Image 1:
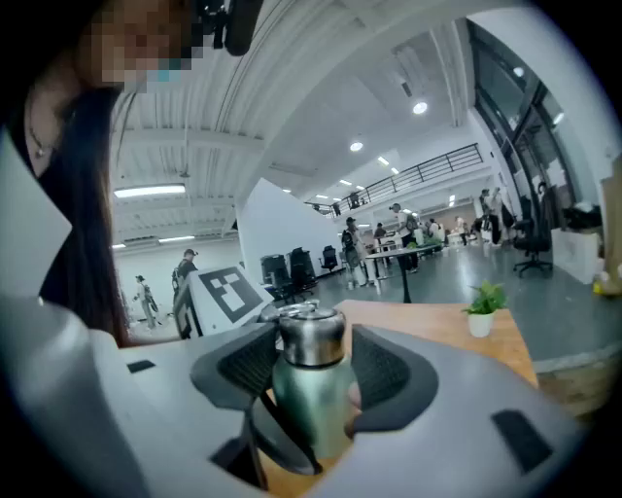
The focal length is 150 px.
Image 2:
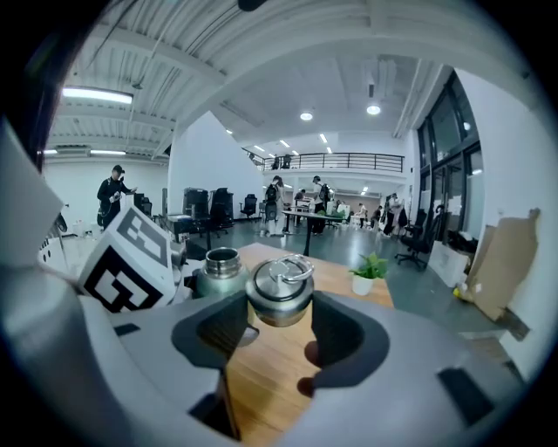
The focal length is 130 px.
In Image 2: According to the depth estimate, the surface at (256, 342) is 0.2 m from the camera.
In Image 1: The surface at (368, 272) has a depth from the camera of 3.1 m.
